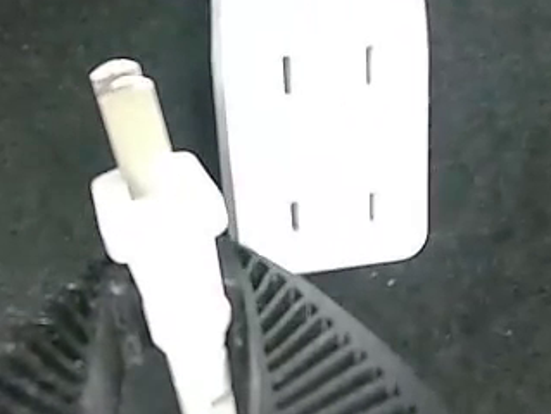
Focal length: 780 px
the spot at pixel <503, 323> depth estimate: 6 inches
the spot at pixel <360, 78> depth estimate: 5 inches
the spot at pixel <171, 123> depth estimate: 5 inches
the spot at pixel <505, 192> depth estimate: 6 inches
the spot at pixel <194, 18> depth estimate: 5 inches
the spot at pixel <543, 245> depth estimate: 6 inches
